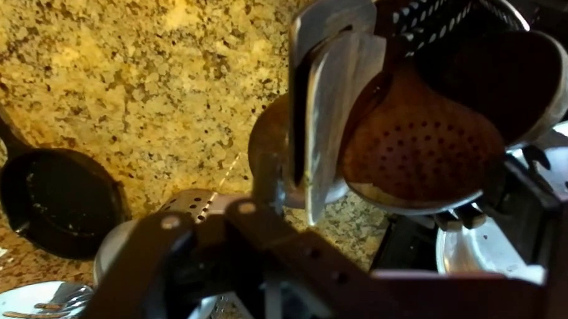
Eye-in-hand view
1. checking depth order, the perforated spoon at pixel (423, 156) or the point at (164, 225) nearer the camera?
point at (164, 225)
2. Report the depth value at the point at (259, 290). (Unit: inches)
4.4
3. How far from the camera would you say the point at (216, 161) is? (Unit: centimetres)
53.8
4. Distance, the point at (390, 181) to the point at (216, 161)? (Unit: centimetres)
33.4
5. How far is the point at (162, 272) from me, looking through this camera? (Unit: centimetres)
9.6
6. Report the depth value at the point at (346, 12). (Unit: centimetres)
20.2
